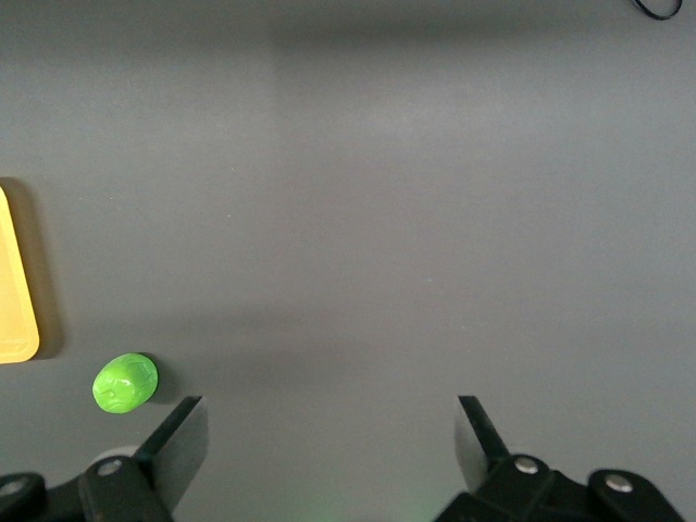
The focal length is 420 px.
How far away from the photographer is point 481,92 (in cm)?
54.9

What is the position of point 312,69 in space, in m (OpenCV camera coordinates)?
(-0.050, -0.252, 0.546)

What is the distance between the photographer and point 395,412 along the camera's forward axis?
63.4 centimetres

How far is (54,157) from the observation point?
568mm

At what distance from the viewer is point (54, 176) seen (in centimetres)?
57.3

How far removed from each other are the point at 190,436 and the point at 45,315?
617 millimetres

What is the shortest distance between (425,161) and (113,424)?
0.610 m

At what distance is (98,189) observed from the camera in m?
0.576

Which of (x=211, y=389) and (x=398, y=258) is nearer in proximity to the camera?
(x=398, y=258)

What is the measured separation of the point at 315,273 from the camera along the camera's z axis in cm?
59.5

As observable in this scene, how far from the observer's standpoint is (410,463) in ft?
2.133

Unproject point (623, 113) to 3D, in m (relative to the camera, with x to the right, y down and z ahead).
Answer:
(0.362, -0.198, 0.553)

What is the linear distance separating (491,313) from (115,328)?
21.54 inches

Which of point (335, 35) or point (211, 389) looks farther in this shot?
point (211, 389)

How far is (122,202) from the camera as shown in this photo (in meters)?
0.579

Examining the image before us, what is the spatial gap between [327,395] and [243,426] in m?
0.141

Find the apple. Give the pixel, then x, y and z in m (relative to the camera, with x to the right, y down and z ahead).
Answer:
(125, 383), at (-0.304, 0.163, 0.565)

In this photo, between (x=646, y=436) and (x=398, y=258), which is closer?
(x=398, y=258)
